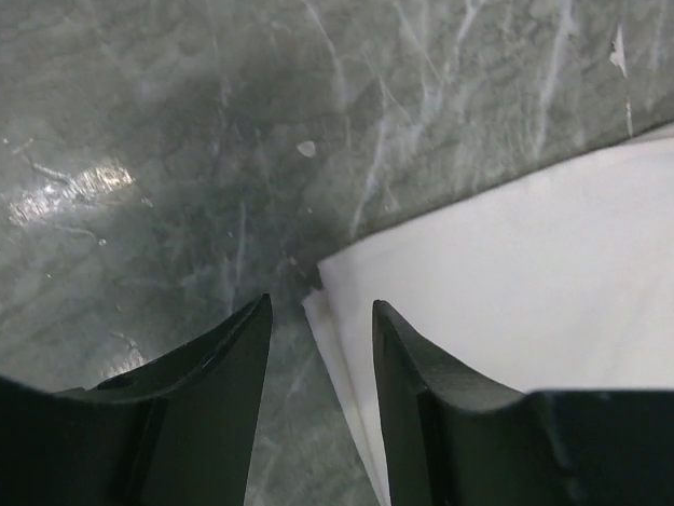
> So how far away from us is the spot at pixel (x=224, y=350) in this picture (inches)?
The depth is 3.7 in.
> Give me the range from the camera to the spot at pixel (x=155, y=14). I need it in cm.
14.3 cm or so.
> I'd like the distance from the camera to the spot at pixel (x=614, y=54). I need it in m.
That's 0.218 m.
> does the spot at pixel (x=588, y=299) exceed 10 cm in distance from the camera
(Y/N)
Y
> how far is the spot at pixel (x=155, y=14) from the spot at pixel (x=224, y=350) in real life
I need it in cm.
That's roughly 11.9 cm.
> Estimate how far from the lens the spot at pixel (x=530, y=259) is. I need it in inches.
I'd estimate 8.8 in.
